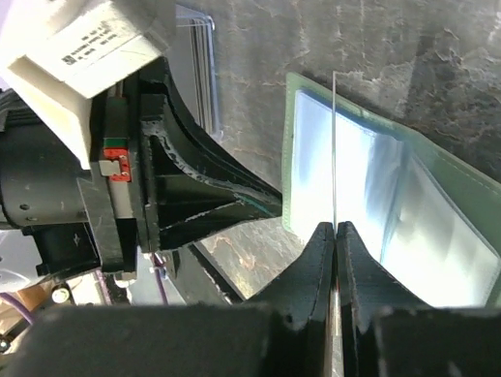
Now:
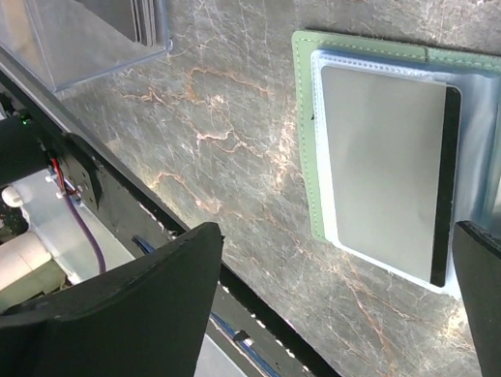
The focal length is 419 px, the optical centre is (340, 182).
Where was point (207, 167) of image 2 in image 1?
[245, 228]
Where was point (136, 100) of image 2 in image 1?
hidden
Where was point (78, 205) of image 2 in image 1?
[164, 278]
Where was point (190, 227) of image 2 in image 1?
[236, 285]
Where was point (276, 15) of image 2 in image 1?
[275, 105]
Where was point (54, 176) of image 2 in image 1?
[150, 254]
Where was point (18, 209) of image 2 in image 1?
[124, 290]
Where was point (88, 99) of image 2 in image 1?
hidden
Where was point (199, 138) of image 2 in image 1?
hidden
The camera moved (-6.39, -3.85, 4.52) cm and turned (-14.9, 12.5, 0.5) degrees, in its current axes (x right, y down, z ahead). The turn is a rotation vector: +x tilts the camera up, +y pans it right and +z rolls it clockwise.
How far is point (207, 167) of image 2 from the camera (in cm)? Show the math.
Same point in image 1: (245, 228)
Lens distortion: small
Corrected for the turn = (245, 228) rotated by (14.9, -12.5, -0.5) degrees = (141, 119)
Parallax in x = 141 − 207 = -66 px
Pixels from centre = 141 − 340 = -199 px
Depth = (focal length × move right − pixels from centre × move ahead) ÷ parallax = (419 × (-6.39) − (-199) × 4.52) ÷ (-66) = (-2677.41 − (-899.48)) ÷ (-66) = -1777.93 ÷ (-66) = 26.9 cm
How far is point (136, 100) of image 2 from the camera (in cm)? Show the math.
Same point in image 1: hidden, so can't triangulate
Depth by eye ≈ 28.7 cm
